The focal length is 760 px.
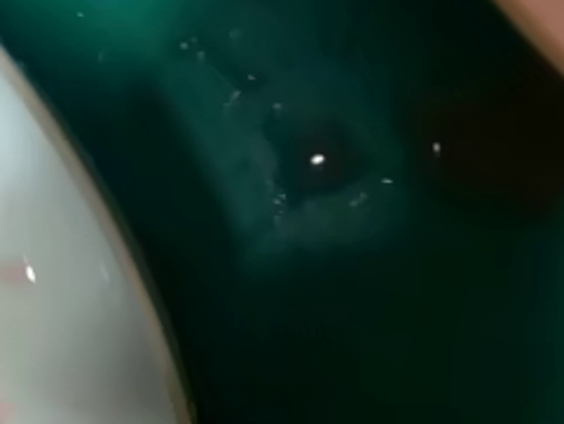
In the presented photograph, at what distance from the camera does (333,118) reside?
0.090 m

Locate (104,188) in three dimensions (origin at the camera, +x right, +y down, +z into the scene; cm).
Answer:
(-2.3, -0.3, 9.6)

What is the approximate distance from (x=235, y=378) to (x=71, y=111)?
0.040 metres

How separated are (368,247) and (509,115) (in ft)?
0.071

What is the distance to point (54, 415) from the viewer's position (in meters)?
0.103

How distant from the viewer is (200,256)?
0.315 feet

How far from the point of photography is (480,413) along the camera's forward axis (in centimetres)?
9.4

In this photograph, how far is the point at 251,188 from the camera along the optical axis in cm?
9.3

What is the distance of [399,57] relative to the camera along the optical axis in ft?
0.288

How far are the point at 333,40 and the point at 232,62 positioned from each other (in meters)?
0.012

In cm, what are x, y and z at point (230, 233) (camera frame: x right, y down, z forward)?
(-0.7, 0.3, 9.5)

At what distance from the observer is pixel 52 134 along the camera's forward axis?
95 mm

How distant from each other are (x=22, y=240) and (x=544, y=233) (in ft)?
0.213

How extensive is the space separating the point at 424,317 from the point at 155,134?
0.040 meters

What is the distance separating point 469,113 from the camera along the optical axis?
88 millimetres

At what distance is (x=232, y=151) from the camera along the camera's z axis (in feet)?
0.305

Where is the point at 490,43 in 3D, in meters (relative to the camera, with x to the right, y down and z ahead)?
(0.022, -0.018, 0.086)

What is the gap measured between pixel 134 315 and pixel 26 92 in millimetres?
32
